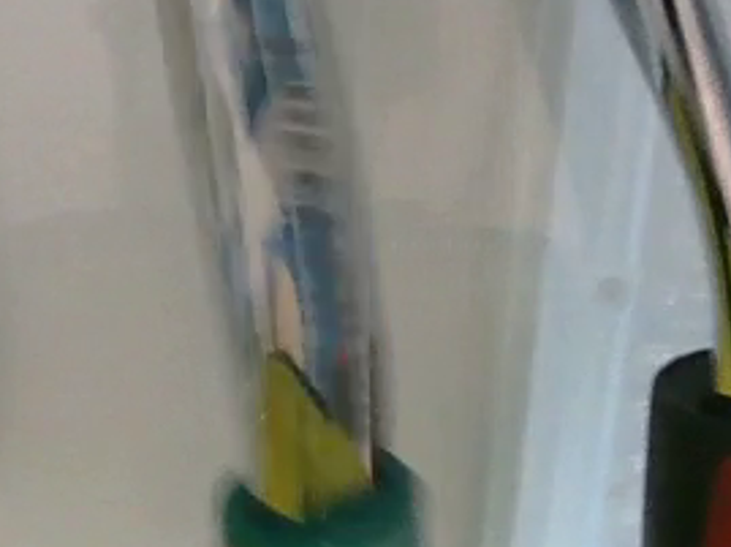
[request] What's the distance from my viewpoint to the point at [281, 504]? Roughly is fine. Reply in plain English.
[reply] 82 millimetres or so.
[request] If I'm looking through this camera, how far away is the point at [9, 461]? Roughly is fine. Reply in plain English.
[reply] 171 millimetres from the camera.
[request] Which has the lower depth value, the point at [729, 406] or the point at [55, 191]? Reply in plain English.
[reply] Pretty sure it's the point at [729, 406].
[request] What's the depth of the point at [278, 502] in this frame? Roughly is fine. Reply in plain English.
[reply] The depth is 82 millimetres.
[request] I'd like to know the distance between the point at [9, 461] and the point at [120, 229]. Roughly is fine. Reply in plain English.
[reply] The distance is about 43 millimetres.
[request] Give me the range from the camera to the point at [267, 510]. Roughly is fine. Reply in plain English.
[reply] The camera is 82 millimetres from the point at [267, 510].
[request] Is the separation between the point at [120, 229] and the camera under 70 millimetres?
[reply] No.
